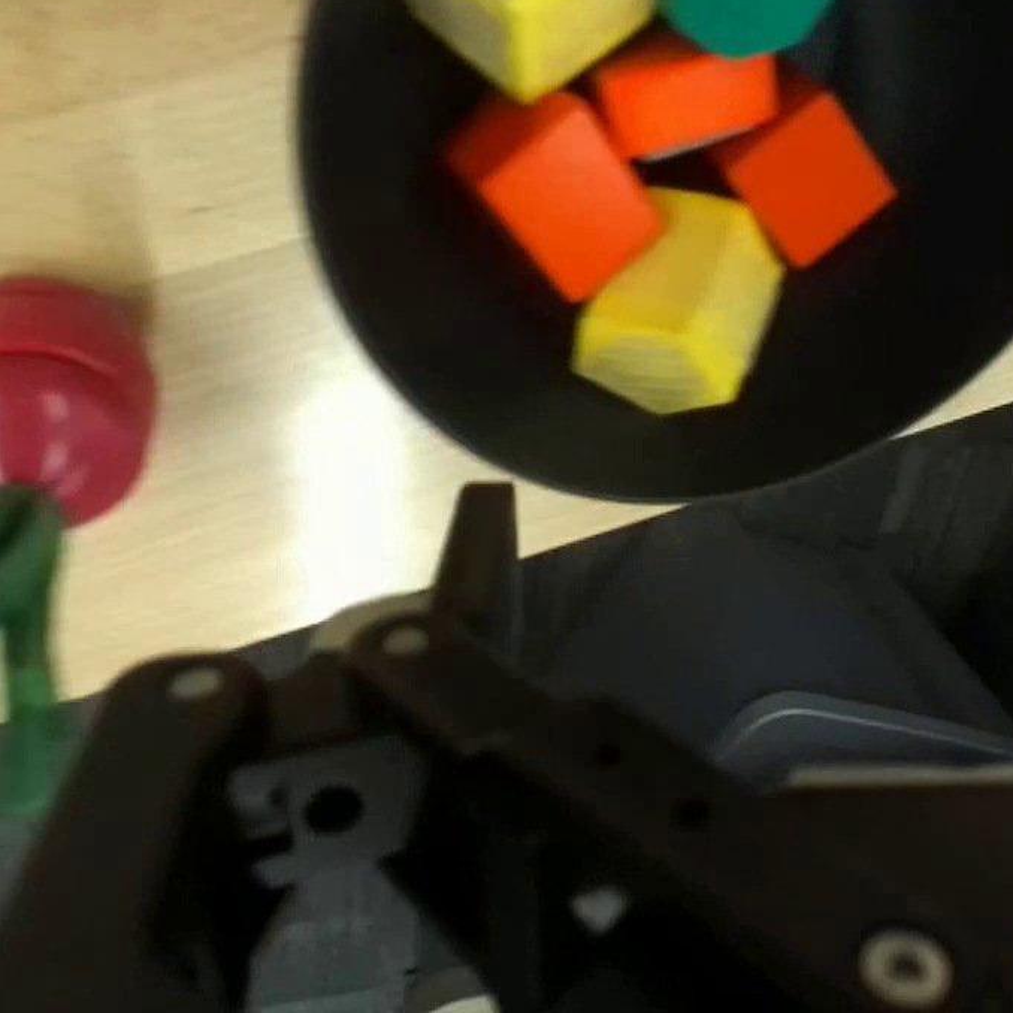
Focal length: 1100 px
I'm trying to figure out the layout here. Is the yellow block near (674, 323) on the left or the right of the bowl near (979, 47) in the photo? left
The bowl near (979, 47) is the goal: which vertical direction on screen gets the yellow block near (674, 323) there? up
Is the yellow block near (674, 323) too wide to fit in a gripper that opens to 3 inches? no
